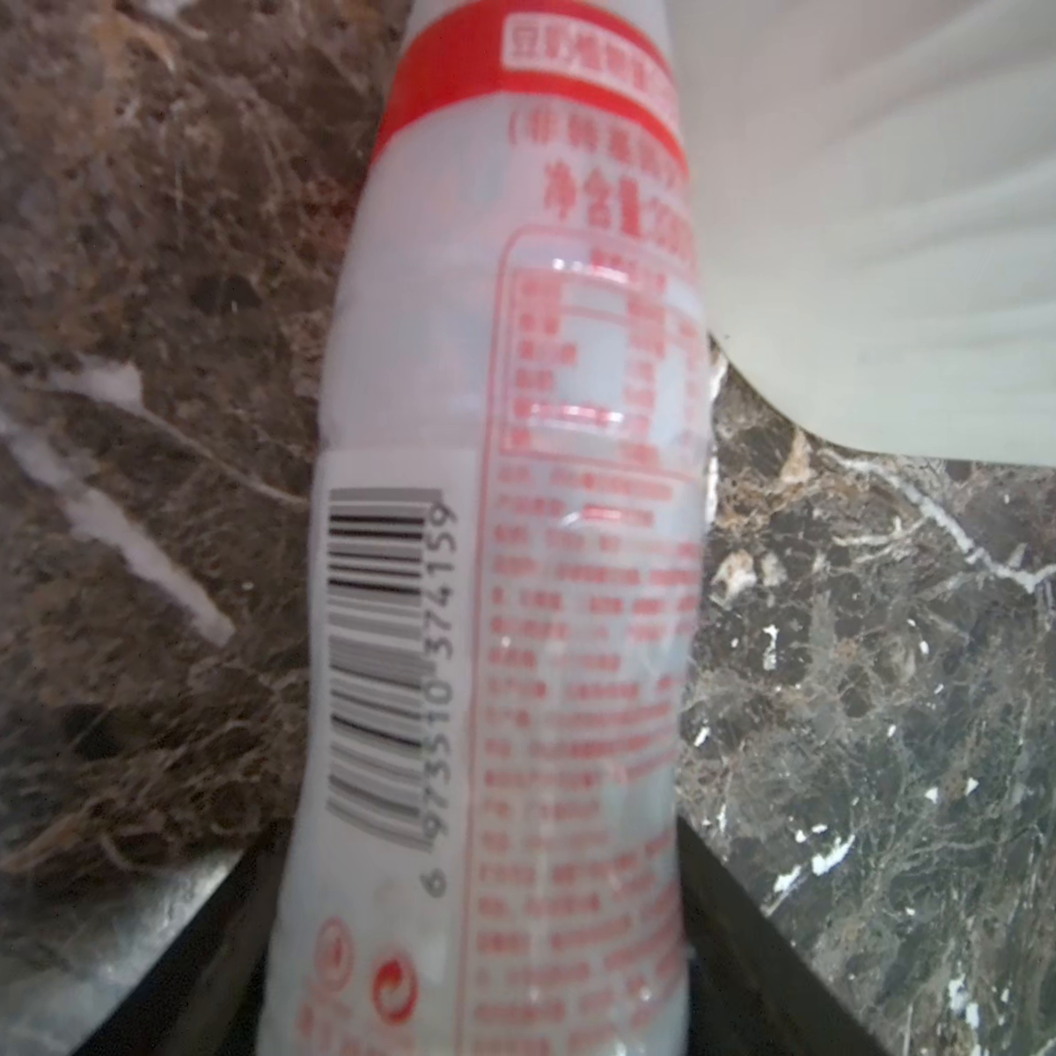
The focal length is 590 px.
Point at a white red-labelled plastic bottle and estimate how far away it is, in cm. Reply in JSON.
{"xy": [461, 445], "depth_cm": 6.2}
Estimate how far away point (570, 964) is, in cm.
6.1
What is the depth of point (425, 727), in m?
0.062
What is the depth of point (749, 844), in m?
0.166
